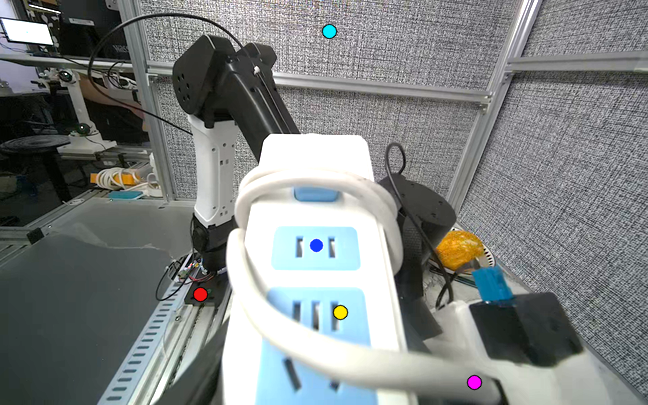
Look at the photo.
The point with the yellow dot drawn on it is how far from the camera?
The point with the yellow dot drawn on it sits about 0.074 m away.
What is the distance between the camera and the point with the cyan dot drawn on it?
Depth: 0.646 m.
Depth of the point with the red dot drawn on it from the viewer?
I'd say 0.476 m.
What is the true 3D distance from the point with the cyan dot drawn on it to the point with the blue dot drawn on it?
~0.724 m
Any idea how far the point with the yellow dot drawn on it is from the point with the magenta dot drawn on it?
Approximately 0.039 m.
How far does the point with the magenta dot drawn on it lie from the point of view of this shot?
Looks like 0.061 m.
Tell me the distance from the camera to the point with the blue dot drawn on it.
Maybe 0.087 m.
